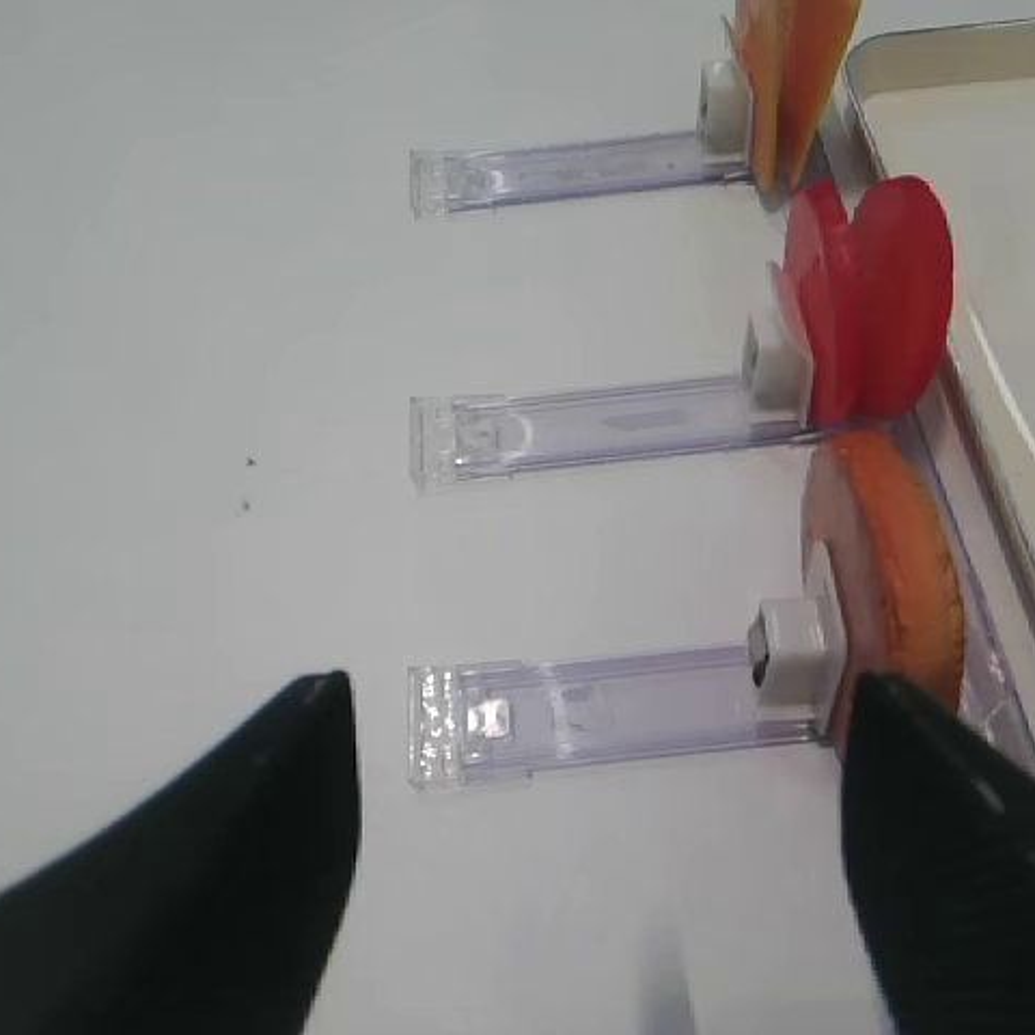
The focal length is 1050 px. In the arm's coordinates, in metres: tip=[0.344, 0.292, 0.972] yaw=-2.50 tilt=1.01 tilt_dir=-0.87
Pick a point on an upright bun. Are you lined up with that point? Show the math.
Upright bun: at (898, 578)
Where the gripper would land if lowered vertically: (664, 1019)
Error right in the image ≈ 0.061 m
Error up in the image ≈ 0.075 m
Image right, in the arm's axes = (cos(yaw), sin(yaw)) = (cos(-2.50), sin(-2.50)) = (-0.801, -0.598)
Image up, in the arm's axes = (-sin(yaw), cos(yaw)) = (0.598, -0.801)
Move = error right × image right + error up × image up = 0.061 × (-0.801, -0.598) + 0.075 × (0.598, -0.801) = (-0.004, -0.097) m
New position = tip + move = (0.344, 0.292) + (-0.004, -0.097) = (0.340, 0.195) m
Length of the move = √((-0.004)² + (-0.097)²) = 0.097 m
Lined up (within 0.02 m)? 0.097 ≥ 0.02, so no
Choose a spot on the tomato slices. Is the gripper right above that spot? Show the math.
Tomato slices: at (876, 292)
Where the gripper would land if lowered vertically: (664, 1019)
Error right in the image ≈ 0.077 m
Error up in the image ≈ 0.192 m
Image right, in the arm's axes = (cos(yaw), sin(yaw)) = (cos(-2.50), sin(-2.50)) = (-0.801, -0.598)
Image up, in the arm's axes = (-sin(yaw), cos(yaw)) = (0.598, -0.801)
Move = error right × image right + error up × image up = 0.077 × (-0.801, -0.598) + 0.192 × (0.598, -0.801) = (0.053, -0.200) m
New position = tip + move = (0.344, 0.292) + (0.053, -0.200) = (0.397, 0.092) m
Length of the move = √(0.053² + (-0.200)²) = 0.207 m
Lined up (within 0.02 m)? 0.207 ≥ 0.02, so no
